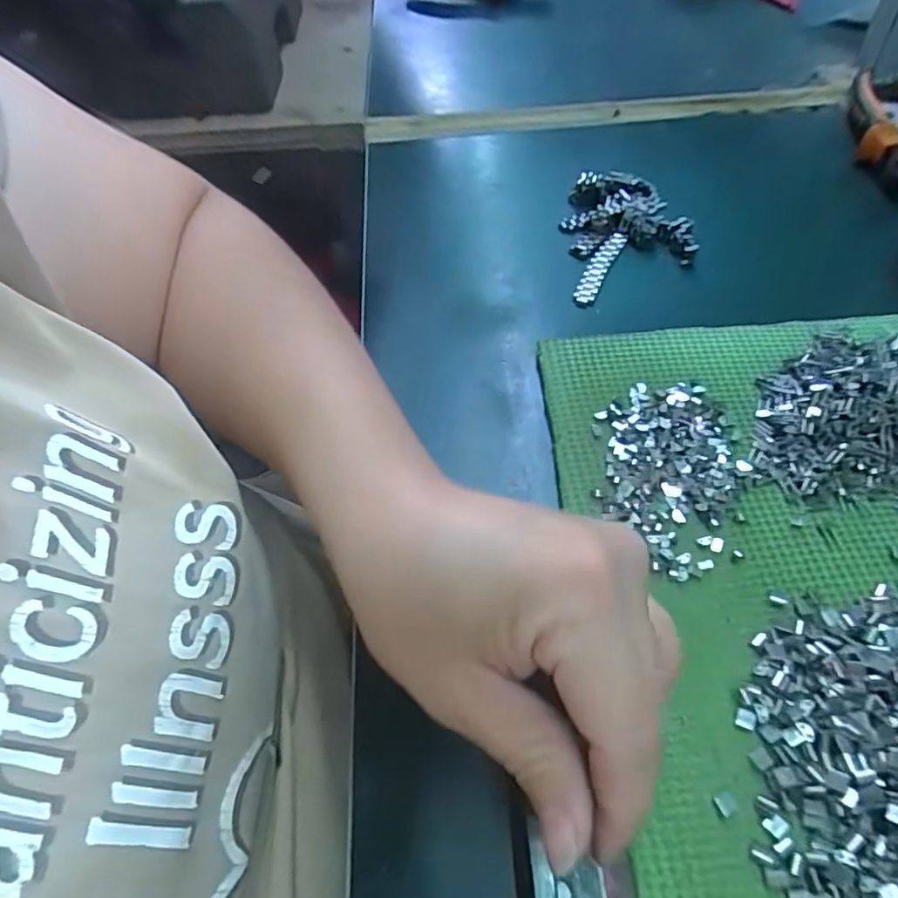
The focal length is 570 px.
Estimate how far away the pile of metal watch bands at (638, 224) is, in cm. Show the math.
Edge pixels: (558, 228), (693, 228)
Actual span ~ 8.6 cm
Span in the image = 693 - 558 = 135 px
Depth = focal length * actual span / span in the image = 570 * 8.6 / 135 = 36.3 cm
